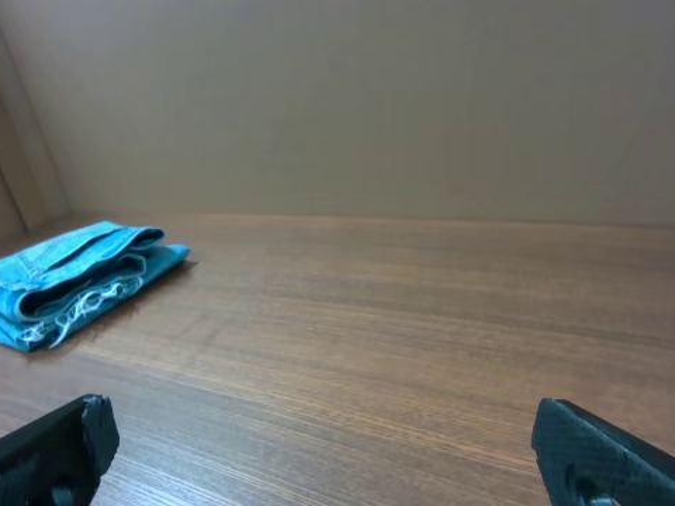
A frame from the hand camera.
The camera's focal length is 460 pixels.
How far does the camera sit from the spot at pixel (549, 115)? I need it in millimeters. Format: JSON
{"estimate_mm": 519}
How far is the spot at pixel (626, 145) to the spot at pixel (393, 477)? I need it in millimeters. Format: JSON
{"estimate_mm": 438}
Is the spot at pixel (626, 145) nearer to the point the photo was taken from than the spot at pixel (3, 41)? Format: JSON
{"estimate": true}
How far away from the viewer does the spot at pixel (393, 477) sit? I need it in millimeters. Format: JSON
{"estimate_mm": 289}
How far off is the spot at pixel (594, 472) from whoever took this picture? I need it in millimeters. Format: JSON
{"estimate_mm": 77}
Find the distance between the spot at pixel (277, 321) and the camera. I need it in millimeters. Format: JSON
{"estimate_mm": 471}
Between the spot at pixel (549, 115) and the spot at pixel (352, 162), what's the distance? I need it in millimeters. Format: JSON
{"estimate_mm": 255}
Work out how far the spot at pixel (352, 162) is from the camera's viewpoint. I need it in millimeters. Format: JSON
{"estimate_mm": 648}
